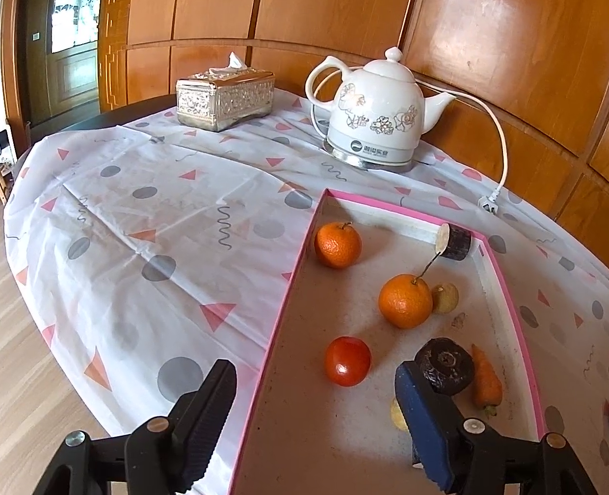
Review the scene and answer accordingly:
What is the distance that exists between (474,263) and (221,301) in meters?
0.262

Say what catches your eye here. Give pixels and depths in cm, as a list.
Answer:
- carrot (487,382): 16.4 cm
- tomato (347,361): 16.2 cm
- tray (278,336): 17.4 cm

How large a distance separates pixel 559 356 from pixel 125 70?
61.50 inches

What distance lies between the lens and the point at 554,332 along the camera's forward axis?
0.240m

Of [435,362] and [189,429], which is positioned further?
[435,362]

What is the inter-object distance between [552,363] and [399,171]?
353 mm

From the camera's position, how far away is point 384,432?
0.489 feet

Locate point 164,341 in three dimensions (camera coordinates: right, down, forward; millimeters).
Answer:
(-94, 60, 179)

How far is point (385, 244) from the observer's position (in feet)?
0.964

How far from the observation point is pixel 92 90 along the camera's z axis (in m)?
2.694

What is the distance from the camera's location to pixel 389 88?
1.239ft

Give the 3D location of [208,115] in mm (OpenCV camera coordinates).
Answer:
(-167, -235, 476)

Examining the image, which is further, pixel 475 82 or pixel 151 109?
pixel 151 109

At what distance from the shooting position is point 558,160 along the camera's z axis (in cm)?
37.5

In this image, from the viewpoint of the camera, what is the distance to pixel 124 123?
517 mm

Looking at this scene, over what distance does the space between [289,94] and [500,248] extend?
538mm

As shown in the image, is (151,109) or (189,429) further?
(151,109)

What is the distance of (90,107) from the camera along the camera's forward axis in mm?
2716
